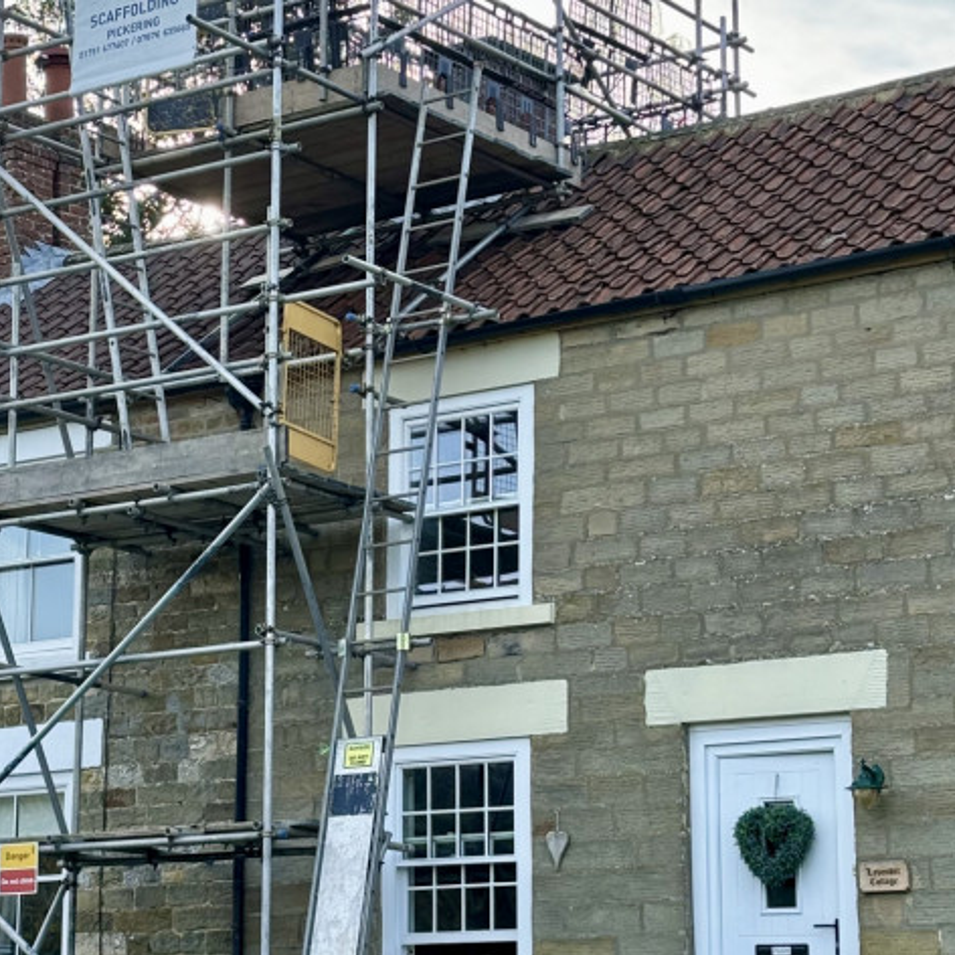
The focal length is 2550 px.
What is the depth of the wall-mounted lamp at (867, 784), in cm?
1508.2
